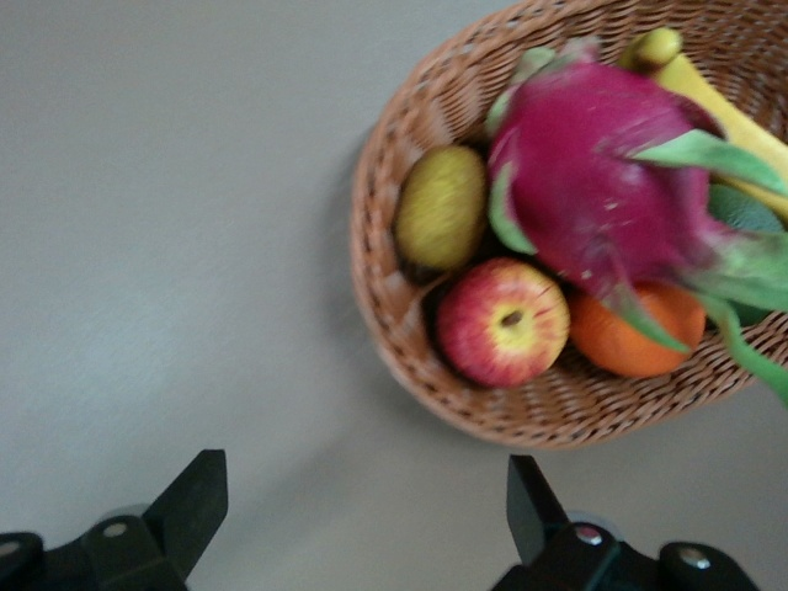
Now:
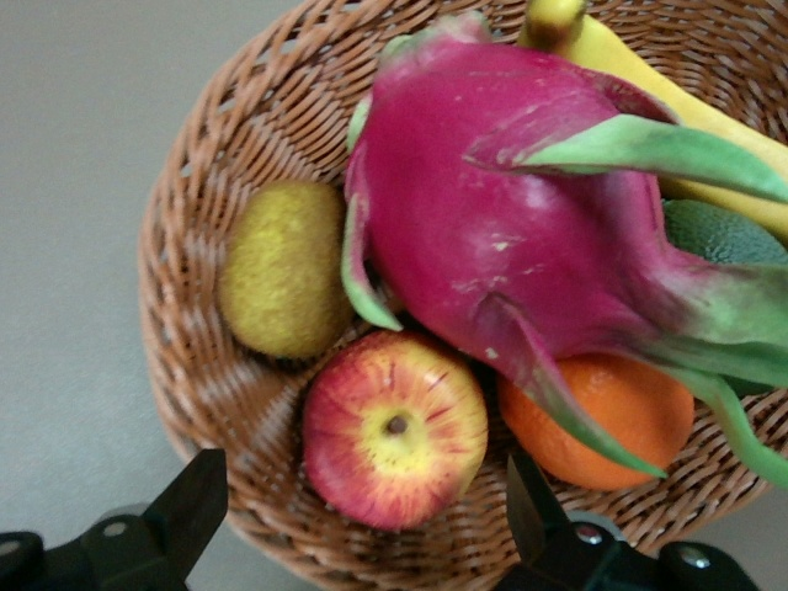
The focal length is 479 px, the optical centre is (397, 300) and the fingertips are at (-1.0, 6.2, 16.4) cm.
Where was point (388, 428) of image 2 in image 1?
[506, 320]
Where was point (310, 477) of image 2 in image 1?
[447, 349]
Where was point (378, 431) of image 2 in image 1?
[500, 321]
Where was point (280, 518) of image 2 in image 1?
[429, 372]
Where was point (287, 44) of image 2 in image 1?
[466, 48]
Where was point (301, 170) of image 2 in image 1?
[444, 135]
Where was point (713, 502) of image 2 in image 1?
[705, 393]
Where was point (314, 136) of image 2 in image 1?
[460, 113]
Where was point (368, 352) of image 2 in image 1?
[498, 269]
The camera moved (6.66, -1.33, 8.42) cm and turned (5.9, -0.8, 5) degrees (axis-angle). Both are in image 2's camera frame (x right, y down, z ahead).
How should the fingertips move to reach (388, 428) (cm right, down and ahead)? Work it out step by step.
Match in image 1: (506, 320)
Lens distortion: small
Corrected for the turn = (506, 320) rotated by (-5.9, 0.8, -5) degrees = (518, 360)
Disparity in x = 518 - 388 = 130 px
Pixels from centre = 518 - 397 = 121 px
Depth = (focal length * move right - pixels from centre * move ahead) / disparity = (479 * 6.66 - 121 * 8.42) / 130 = (3190.14 - 1018.82) / 130 = 2171.32 / 130 = 16.7 cm
Right of the camera = (x - centre x) * depth / focal length = (388 - 397) * 16.7 / 479 = -0.3 cm
Down from the camera = (y - centre y) * depth / focal length = (428 - 300) * 16.7 / 479 = 4.5 cm
From the fingertips = (right, down, depth) - fingertips = (-0.3, 4.5, 16.7) - (-1.0, 6.2, 16.4) = (0.7, -1.7, 0.3) cm
Between the fingers? maybe
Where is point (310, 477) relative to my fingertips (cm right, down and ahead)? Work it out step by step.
Match in image 1: (447, 349)
Lens distortion: small
Corrected for the turn = (447, 349) rotated by (-5.9, 0.8, -5) degrees = (461, 395)
Disparity in x = 461 - 310 = 151 px
Pixels from centre = 461 - 397 = 64 px
Depth = (focal length * move right - pixels from centre * move ahead) / disparity = (479 * 6.66 - 64 * 8.42) / 151 = (3190.14 - 538.88) / 151 = 2651.26 / 151 = 17.6 cm
Right of the camera = (x - centre x) * depth / focal length = (310 - 397) * 17.6 / 479 = -3.2 cm
Down from the camera = (y - centre y) * depth / focal length = (477 - 300) * 17.6 / 479 = 6.5 cm
From the fingertips = (right, down, depth) - fingertips = (-3.2, 6.5, 17.6) - (-1.0, 6.2, 16.4) = (-2.2, 0.3, 1.2) cm
Between the fingers? maybe
